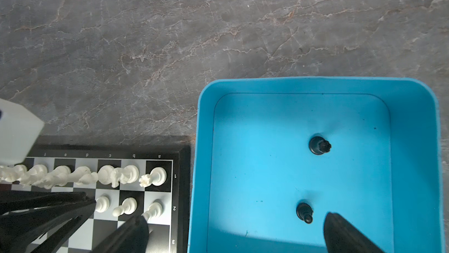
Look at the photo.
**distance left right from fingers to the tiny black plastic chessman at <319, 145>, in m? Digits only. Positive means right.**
0.08

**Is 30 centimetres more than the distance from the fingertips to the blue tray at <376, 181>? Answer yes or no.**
yes

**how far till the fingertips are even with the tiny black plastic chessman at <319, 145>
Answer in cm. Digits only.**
8

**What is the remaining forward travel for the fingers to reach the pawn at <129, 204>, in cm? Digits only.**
8

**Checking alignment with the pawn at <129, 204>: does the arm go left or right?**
left

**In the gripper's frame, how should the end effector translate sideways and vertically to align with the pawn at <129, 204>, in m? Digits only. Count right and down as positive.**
[-0.11, 0.08]

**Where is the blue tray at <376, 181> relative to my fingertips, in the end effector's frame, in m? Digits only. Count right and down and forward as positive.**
[0.14, 0.05, 0.07]

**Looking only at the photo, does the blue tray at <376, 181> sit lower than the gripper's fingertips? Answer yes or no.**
no

